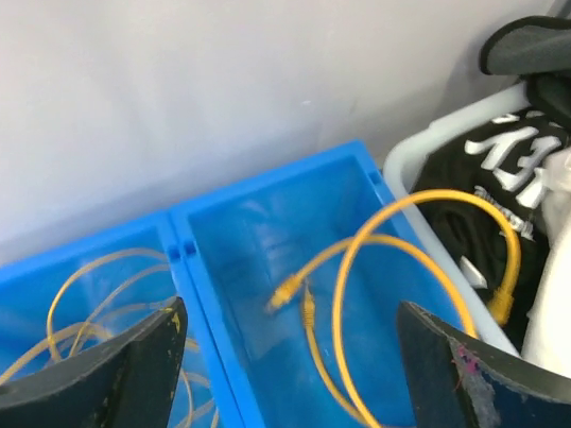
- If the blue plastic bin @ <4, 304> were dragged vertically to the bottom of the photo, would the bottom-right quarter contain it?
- no
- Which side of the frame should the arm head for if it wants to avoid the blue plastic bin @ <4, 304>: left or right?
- right
